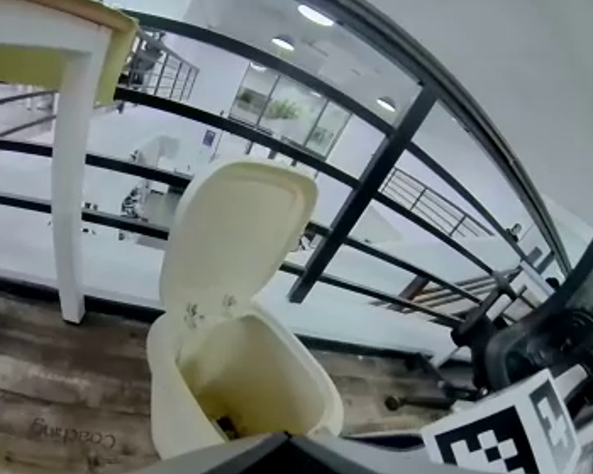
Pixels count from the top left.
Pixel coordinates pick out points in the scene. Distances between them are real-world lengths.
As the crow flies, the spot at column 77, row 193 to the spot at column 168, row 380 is 46.0 centimeters.
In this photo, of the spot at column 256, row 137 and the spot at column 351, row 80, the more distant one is the spot at column 351, row 80.
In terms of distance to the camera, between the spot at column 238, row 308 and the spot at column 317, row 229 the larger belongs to the spot at column 317, row 229.
